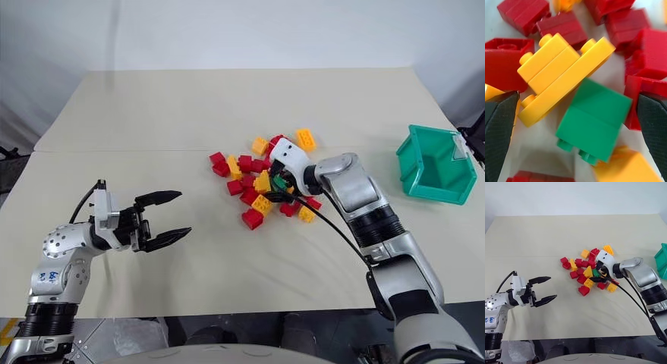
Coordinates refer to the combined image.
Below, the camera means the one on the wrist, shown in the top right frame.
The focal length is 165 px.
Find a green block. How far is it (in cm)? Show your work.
Position in the image: (593, 120)
Edge pixels: (580, 149), (608, 89)
Span in pixels = √((608 − 580)² + (149 − 89)²) = 66 px
Physical span ≈ 3.8 cm
Distance from the camera = focal length × physical span / span in pixels = 165 × 3.8 / 66 = 9.5 cm
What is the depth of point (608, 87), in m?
0.123
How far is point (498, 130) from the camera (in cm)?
7.2
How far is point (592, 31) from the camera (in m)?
0.136
